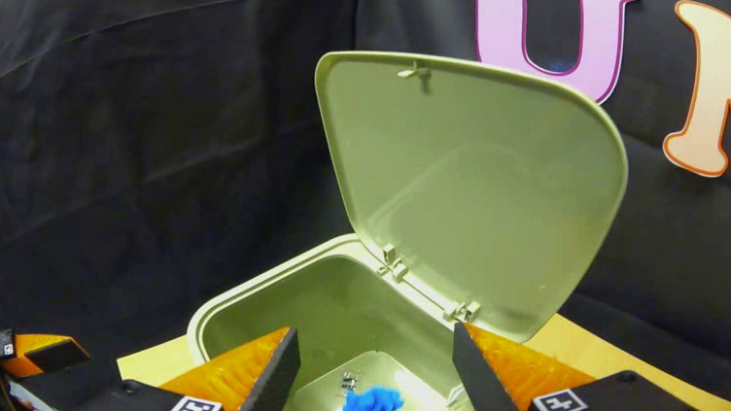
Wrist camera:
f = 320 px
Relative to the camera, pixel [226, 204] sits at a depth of 83.5 cm.
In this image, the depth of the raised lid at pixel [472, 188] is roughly 14.9 cm.
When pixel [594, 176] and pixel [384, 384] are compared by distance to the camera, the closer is pixel [594, 176].
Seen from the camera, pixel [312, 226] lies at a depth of 99.8 cm.
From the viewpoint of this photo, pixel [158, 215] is 71.5 cm away.
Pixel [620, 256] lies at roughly 43.5 cm from the camera.
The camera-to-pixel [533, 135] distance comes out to 10.7 cm.
